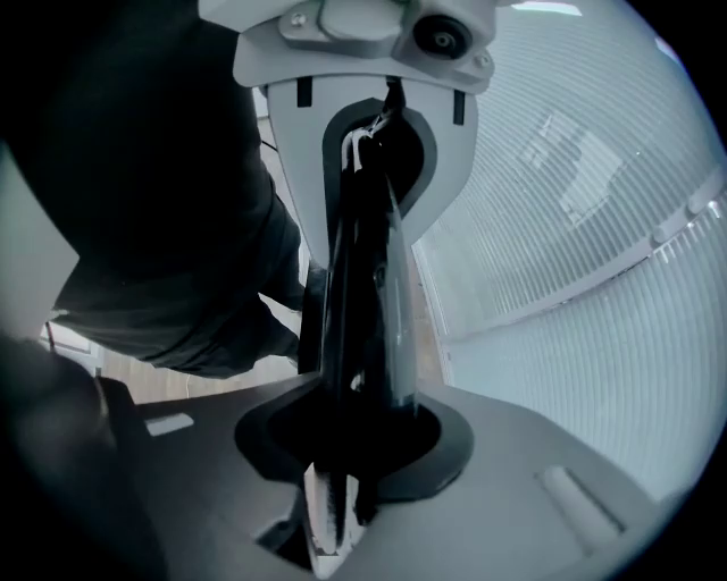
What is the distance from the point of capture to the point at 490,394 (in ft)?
1.889

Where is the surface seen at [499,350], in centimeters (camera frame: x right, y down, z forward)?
(56.7, 25.3, 55.8)

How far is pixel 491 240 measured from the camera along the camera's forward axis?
0.578 meters

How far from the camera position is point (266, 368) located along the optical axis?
33.81 inches

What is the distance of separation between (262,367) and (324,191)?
108.4 centimetres

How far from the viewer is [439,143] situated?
0.055m

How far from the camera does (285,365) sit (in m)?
0.874

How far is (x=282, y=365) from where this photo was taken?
87.1 centimetres

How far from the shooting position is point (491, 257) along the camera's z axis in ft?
1.930

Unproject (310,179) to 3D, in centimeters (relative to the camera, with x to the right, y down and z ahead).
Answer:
(-2.0, -4.5, 6.3)

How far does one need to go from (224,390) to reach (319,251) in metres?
1.237

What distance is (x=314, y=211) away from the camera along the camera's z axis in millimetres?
75

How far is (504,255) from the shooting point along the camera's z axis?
1.705ft

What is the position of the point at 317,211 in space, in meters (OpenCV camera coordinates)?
(-0.020, -0.036, 0.075)

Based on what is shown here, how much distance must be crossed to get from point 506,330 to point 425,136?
750 mm

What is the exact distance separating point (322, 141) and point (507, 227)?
72.7 centimetres
